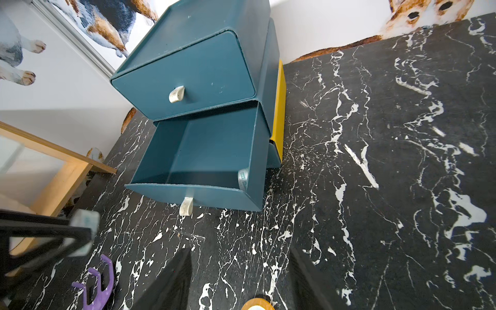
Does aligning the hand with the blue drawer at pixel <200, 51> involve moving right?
no

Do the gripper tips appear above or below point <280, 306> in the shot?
In the shot, the gripper tips are above point <280, 306>.

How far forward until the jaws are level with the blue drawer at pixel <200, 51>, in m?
Something like 0.136 metres.

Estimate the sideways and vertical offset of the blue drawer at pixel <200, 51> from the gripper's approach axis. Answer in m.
Move the gripper 0.042 metres left and 0.099 metres up.

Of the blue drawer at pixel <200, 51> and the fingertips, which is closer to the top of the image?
The blue drawer at pixel <200, 51> is closer to the top edge than the fingertips.

